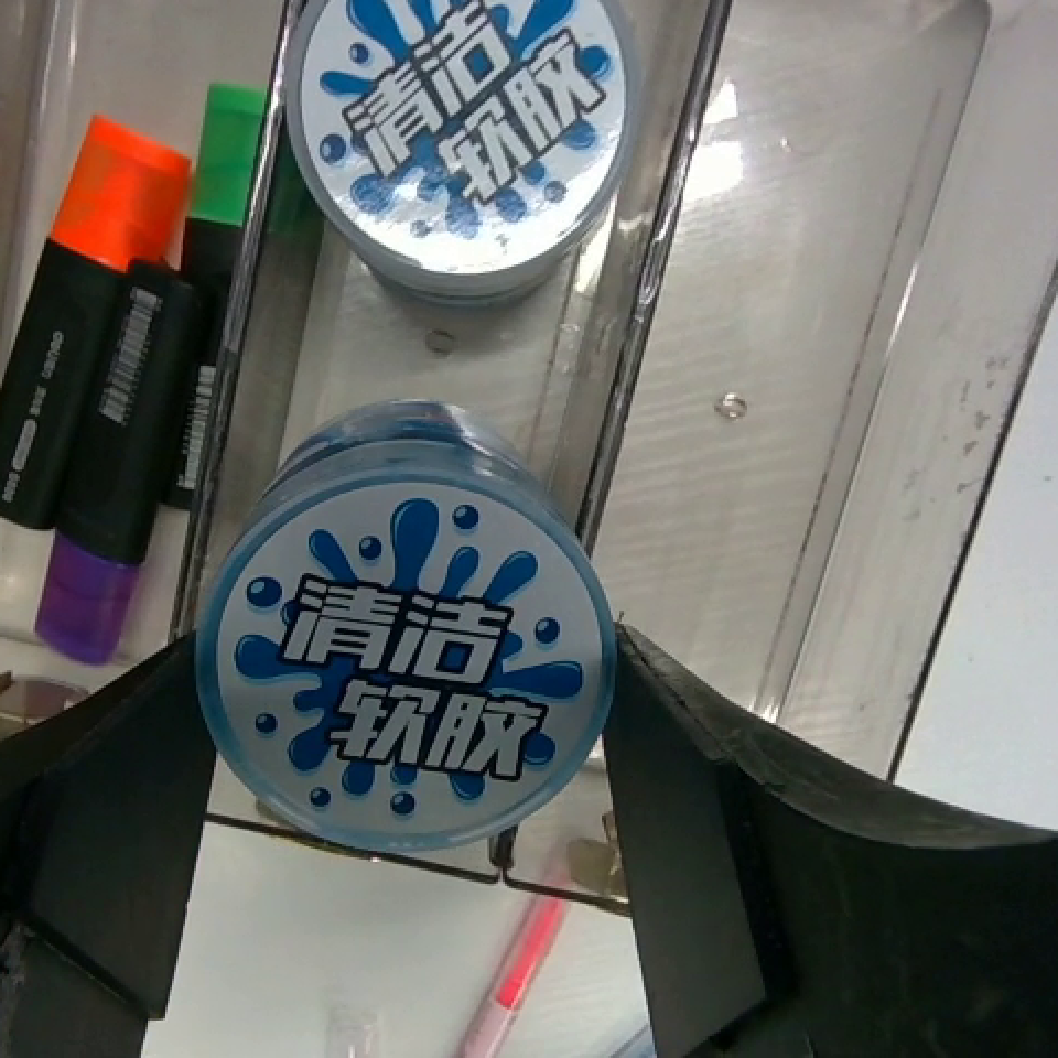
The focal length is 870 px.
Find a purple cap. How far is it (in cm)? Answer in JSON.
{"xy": [87, 596], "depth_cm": 22.3}
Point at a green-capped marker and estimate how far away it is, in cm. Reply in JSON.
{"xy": [230, 177], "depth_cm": 20.6}
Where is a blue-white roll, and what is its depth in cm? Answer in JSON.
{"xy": [406, 651], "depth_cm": 12.7}
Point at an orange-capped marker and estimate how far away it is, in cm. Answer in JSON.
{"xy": [98, 287], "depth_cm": 21.1}
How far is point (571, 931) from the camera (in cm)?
26.0
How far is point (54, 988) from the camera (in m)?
0.082
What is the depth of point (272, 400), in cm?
22.2
